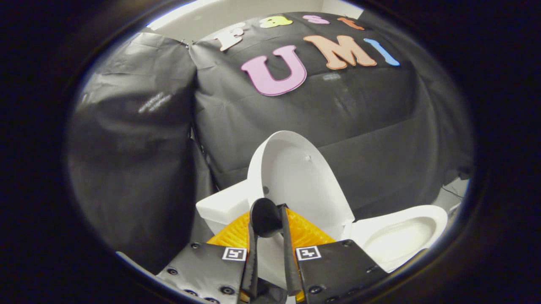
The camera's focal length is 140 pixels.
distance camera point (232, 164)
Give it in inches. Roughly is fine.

approx. 27 in

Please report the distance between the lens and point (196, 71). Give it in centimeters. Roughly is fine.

approx. 59 cm

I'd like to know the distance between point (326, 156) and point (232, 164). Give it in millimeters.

approx. 451 mm

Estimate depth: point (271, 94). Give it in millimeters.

approx. 587 mm

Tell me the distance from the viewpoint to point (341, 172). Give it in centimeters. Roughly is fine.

approx. 57 cm

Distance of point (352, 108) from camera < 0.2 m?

no

